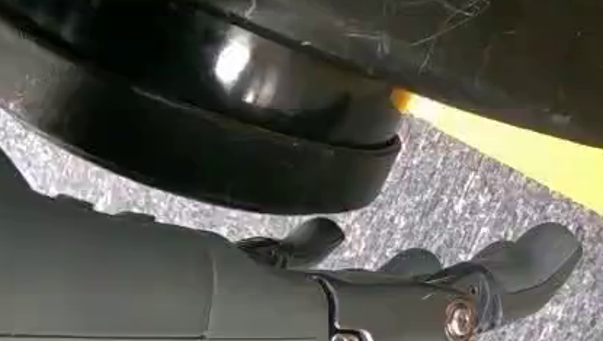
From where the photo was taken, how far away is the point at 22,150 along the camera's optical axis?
626 millimetres

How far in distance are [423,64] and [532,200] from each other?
0.28 m

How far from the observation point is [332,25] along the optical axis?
8.9 cm

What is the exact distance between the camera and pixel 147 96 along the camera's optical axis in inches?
3.72

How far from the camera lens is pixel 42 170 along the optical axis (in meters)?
0.61

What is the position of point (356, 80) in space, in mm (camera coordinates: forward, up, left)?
(102, 15, -9)

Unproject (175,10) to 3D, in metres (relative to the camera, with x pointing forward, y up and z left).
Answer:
(0.091, 0.022, 0.017)

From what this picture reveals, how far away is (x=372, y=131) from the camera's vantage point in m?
0.11

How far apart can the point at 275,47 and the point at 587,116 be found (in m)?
0.06

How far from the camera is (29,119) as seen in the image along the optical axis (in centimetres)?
10.1

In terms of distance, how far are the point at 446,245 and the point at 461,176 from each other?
0.143 feet

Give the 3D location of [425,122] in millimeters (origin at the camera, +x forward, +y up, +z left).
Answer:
(390, 30, -78)

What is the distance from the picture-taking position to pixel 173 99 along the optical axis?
3.74 inches

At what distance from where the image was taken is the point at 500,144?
360 mm

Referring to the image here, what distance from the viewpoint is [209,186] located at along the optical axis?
3.95 inches

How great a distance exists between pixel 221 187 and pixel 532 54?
5.6cm
